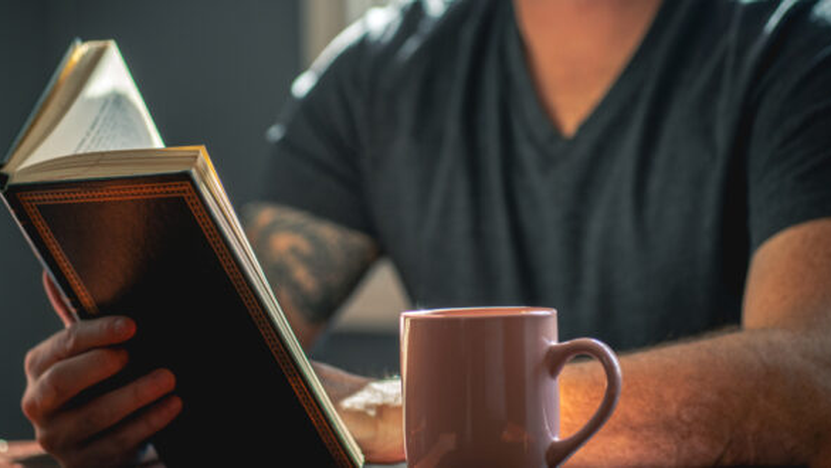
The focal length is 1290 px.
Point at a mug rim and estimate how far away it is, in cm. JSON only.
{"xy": [478, 312], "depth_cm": 68.1}
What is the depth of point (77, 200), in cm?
65.4
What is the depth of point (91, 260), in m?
0.68
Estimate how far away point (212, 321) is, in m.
0.68
